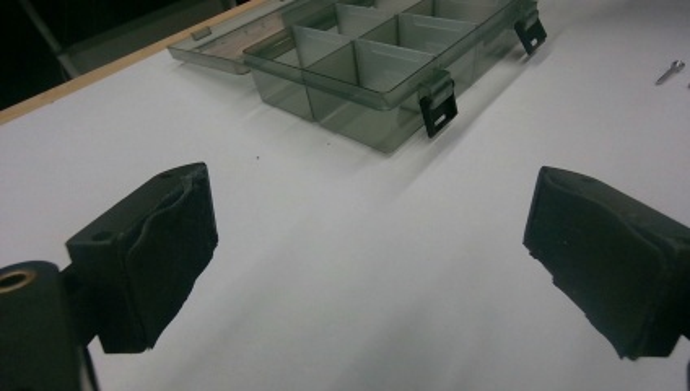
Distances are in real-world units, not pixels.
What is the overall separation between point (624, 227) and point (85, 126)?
35.5 cm

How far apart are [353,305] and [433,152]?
106 millimetres

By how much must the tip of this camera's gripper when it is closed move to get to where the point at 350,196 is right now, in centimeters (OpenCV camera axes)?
(-0.2, 0.5, 8.4)

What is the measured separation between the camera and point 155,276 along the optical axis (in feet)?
0.226

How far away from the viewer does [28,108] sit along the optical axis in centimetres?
37.4

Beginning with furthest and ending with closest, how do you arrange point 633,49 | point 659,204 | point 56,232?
point 633,49 > point 56,232 > point 659,204

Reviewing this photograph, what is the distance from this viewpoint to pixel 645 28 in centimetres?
28.1

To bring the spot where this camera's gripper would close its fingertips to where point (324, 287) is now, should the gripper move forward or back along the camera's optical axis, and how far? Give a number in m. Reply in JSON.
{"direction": "forward", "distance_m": 0.047}

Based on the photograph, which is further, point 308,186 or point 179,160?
point 179,160

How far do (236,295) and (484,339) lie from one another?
10.4cm

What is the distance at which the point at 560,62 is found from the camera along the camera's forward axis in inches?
10.28

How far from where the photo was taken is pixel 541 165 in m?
0.189

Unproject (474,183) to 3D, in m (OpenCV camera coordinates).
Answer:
(0.068, -0.007, 0.186)

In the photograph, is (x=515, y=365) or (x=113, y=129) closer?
(x=515, y=365)

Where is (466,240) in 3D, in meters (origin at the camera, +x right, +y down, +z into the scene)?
(0.056, 0.020, 0.162)

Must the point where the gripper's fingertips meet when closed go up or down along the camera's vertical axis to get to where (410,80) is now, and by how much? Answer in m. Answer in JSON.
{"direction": "up", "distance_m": 0.056}

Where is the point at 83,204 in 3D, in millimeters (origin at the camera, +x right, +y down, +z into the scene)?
(-162, 5, 218)

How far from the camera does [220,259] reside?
0.569 feet

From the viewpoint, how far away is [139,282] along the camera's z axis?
0.212 ft

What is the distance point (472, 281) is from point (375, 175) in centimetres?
8.0

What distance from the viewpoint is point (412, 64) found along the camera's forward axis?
0.212m

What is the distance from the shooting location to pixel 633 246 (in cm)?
6.5

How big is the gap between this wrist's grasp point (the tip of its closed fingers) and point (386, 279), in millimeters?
63

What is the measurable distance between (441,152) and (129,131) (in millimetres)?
237

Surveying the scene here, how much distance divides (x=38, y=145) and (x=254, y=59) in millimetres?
194

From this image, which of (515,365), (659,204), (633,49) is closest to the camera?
(515,365)

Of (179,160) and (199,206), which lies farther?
(179,160)
